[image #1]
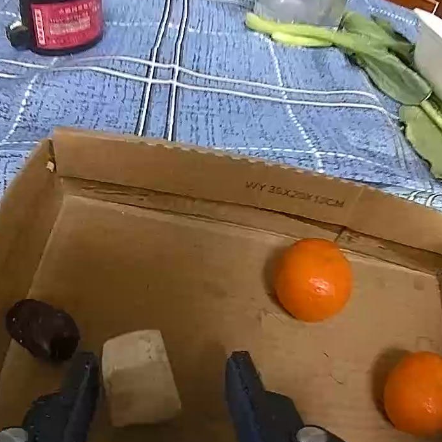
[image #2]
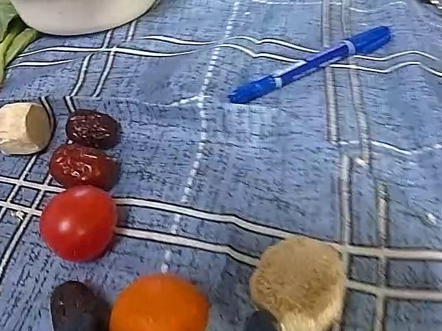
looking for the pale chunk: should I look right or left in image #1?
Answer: left
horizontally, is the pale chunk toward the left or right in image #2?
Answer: right
